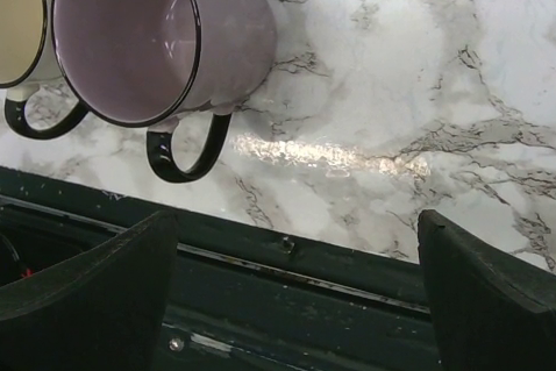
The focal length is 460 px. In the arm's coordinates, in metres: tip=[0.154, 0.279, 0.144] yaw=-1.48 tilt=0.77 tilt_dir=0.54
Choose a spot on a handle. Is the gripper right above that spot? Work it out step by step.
Handle: at (163, 165)
Spot straight below the gripper: (390, 155)
Error right in the image ≈ -0.096 m
Error up in the image ≈ 0.003 m
Image right, in the arm's axes = (cos(yaw), sin(yaw)) = (cos(-1.48), sin(-1.48)) = (0.091, -0.996)
Image up, in the arm's axes = (-sin(yaw), cos(yaw)) = (0.996, 0.091)
Move = error right · image right + error up · image up = -0.096 · (0.091, -0.996) + 0.003 · (0.996, 0.091) = (-0.006, 0.096) m
Goal = tip + move = (0.154, 0.279) + (-0.006, 0.096) = (0.148, 0.375) m
Distance to move = √((-0.006)² + 0.096²) = 0.096 m
Lined up (within 0.02 m)? 0.096 ≥ 0.02, so no
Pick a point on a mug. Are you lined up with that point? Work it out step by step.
Mug: at (163, 29)
Spot straight below the gripper: (390, 155)
Error right in the image ≈ -0.143 m
Error up in the image ≈ 0.076 m
Image right, in the arm's axes = (cos(yaw), sin(yaw)) = (cos(-1.48), sin(-1.48)) = (0.091, -0.996)
Image up, in the arm's axes = (-sin(yaw), cos(yaw)) = (0.996, 0.091)
Move = error right · image right + error up · image up = -0.143 · (0.091, -0.996) + 0.076 · (0.996, 0.091) = (0.063, 0.149) m
Goal = tip + move = (0.154, 0.279) + (0.063, 0.149) = (0.217, 0.428) m
Distance to move = √(0.063² + 0.149²) = 0.162 m
Lined up (within 0.02 m)? 0.162 ≥ 0.02, so no
